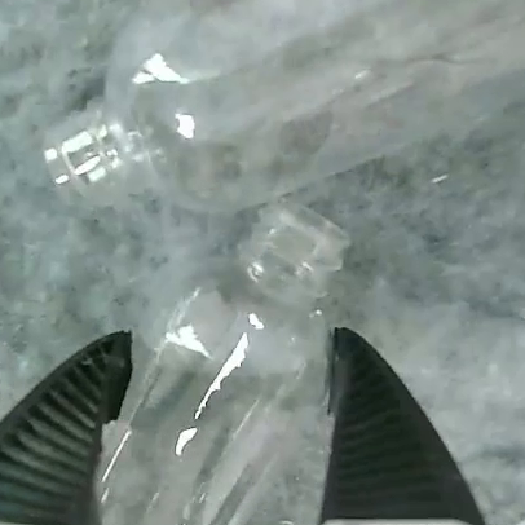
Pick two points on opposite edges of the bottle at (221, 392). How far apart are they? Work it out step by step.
True span ≈ 4.2 cm
Endpoints: (152, 362), (296, 425)
Apparent span = √((296 − 152)² + (425 − 362)²) = 157 px
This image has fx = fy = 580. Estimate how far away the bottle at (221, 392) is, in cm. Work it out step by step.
Depth = focal length × true span / apparent span = 580 × 4.2 / 157 = 15.5 cm
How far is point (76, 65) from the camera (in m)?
0.147
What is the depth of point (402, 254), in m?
0.133
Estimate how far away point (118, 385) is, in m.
0.121
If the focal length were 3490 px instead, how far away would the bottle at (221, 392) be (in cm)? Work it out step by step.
Depth = focal length × true span / apparent span = 3490 × 4.2 / 157 = 93.4 cm
